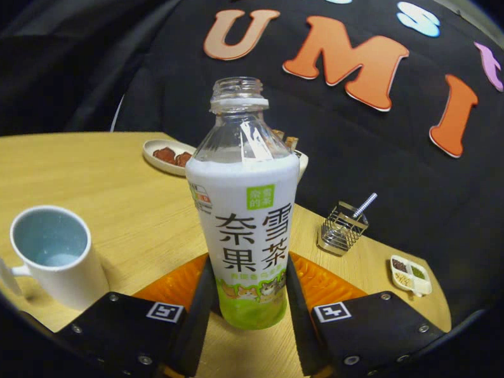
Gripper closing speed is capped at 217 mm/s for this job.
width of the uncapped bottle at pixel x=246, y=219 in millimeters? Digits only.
47
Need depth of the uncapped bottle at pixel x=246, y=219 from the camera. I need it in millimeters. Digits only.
88
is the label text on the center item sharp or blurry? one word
Sharp
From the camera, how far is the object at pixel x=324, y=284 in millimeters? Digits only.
95
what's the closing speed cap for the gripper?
217 mm/s
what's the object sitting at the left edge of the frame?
It's a mug, white outside and bluish inside.
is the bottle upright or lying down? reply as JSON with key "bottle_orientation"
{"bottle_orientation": "upright"}
